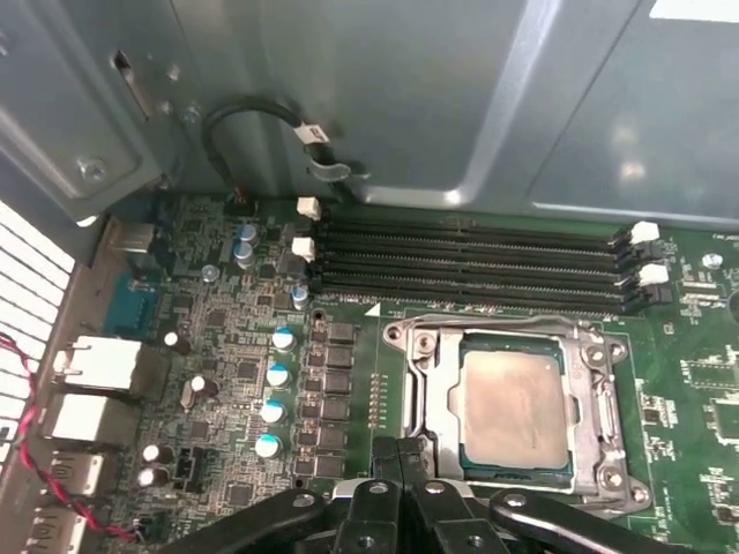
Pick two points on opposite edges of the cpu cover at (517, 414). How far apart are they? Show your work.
Real size ≈ 8.4 cm
Edge pixels: (401, 412), (618, 416)
Apparent size = √((618 - 401)² + (416 - 412)²) = 217 px
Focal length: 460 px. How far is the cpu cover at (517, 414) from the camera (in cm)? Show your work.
Depth = focal length · real size / apparent size = 460 · 8.4 / 217 = 17.8 cm
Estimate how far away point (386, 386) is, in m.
0.18
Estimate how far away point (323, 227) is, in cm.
19.8
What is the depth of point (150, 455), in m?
0.16
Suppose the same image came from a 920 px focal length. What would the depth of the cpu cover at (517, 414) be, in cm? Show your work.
Depth = focal length · real size / apparent size = 920 · 8.4 / 217 = 35.6 cm
